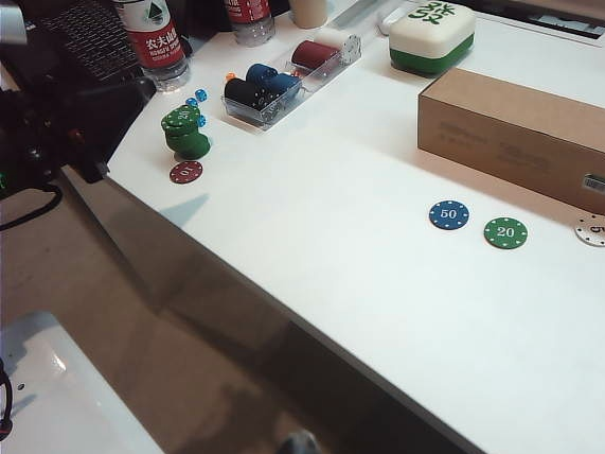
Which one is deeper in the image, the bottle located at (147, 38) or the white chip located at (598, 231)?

The bottle.

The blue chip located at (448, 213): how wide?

0.040 m.

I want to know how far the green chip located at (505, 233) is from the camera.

0.451 m.

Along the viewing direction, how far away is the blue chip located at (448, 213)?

0.477 m.

